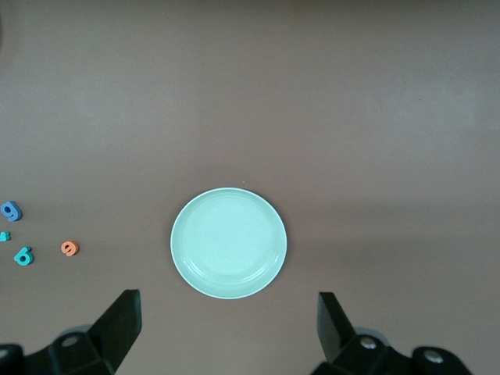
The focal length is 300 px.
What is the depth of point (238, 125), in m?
0.51
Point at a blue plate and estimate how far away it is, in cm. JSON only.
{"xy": [228, 240], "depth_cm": 53.7}
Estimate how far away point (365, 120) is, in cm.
51.5
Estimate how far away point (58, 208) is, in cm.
52.9
